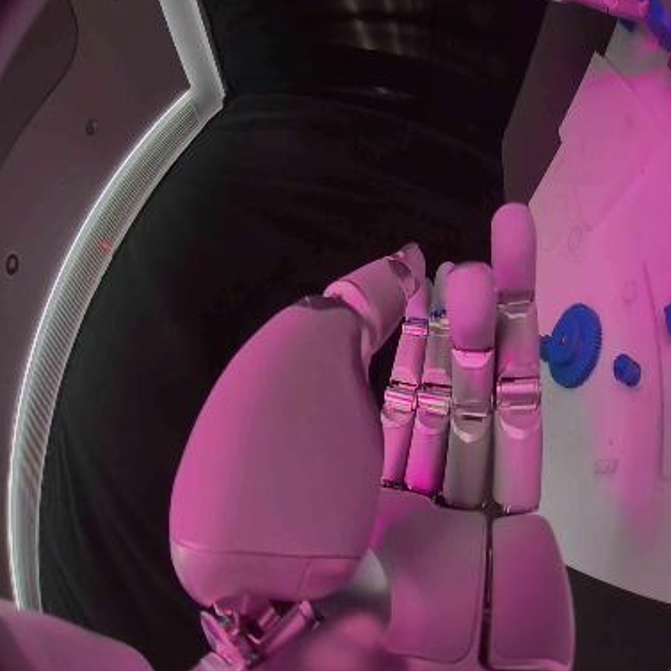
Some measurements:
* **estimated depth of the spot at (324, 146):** 85 centimetres
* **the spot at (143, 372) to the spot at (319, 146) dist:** 95 centimetres
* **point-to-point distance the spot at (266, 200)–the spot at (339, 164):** 29 centimetres
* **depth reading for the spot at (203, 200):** 87 centimetres
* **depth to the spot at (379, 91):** 87 centimetres
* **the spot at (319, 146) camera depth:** 86 centimetres
